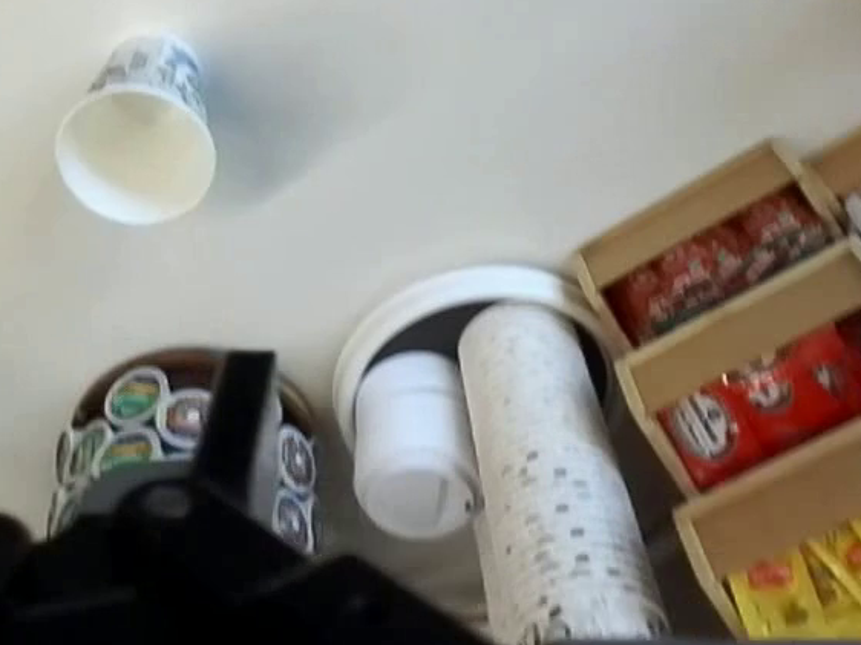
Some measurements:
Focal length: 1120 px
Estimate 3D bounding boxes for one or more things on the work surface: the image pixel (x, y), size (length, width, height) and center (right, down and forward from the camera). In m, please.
- white paper cup: [138, 149]; [0.086, 0.083, 0.114]; [-0.170, -0.123, 0.659] m

